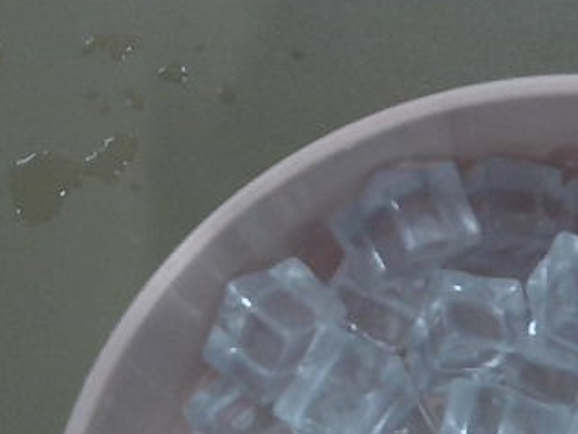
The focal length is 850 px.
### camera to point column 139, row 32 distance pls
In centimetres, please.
26.3 cm

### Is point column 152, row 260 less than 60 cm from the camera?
Yes

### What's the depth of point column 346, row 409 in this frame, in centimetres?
18.7 cm

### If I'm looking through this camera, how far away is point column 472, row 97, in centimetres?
14.9 cm

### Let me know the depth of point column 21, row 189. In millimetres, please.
270 mm

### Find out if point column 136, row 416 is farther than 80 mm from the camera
Yes

